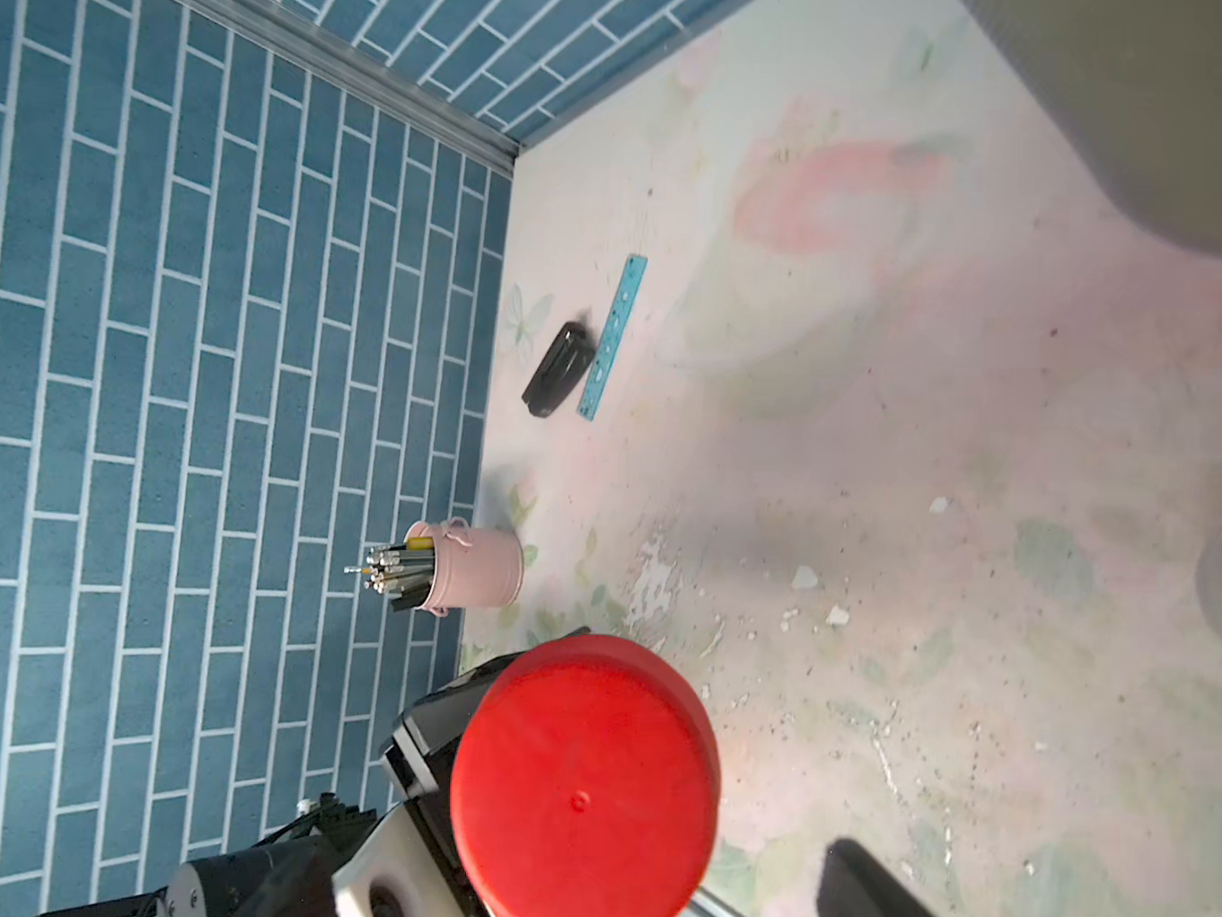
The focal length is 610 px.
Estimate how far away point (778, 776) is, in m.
0.45
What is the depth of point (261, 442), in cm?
70.3
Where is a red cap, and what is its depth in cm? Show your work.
Location: (584, 782)
Endpoints: (452, 795), (718, 795)
Size in pixels = 718 − 452 = 266 px
Actual size ≈ 6.4 cm
Depth = focal length × actual size ÷ size in pixels = 610 × 6.4 ÷ 266 = 14.7 cm
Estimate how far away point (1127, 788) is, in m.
0.31
